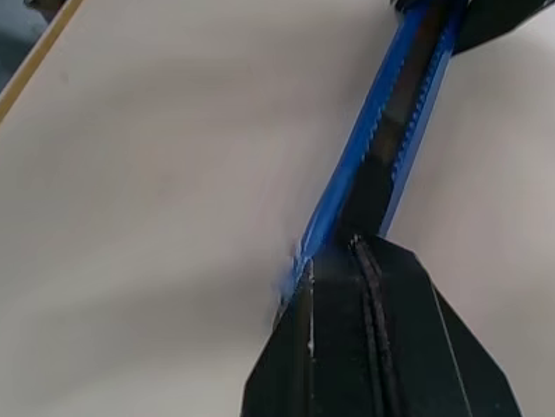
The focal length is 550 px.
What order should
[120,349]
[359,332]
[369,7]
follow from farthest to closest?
[369,7] → [120,349] → [359,332]

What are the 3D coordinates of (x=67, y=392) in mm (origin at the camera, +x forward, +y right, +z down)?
(96, -35, 31)

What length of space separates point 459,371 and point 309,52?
90mm

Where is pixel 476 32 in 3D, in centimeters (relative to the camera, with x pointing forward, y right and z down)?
(12.7, 4.7, -4.2)

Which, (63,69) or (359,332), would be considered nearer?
(359,332)

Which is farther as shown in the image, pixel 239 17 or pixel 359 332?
pixel 239 17

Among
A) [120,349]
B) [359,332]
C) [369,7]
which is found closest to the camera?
[359,332]

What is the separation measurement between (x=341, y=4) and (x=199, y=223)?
0.069 m

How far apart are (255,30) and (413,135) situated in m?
0.045

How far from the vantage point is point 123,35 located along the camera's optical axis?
4.73 inches

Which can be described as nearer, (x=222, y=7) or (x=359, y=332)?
(x=359, y=332)

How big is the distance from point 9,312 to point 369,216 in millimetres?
66

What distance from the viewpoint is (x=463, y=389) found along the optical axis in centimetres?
6.0

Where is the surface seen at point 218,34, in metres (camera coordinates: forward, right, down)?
(0.127, -0.013, -0.040)

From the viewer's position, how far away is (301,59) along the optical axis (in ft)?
0.425

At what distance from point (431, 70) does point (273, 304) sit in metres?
0.064

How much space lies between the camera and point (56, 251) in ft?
0.337

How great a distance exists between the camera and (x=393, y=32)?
139mm

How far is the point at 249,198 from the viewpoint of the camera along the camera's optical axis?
11.5 centimetres

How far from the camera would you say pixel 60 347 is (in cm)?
9.8

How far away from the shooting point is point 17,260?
0.329ft

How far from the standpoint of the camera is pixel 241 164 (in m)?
0.117
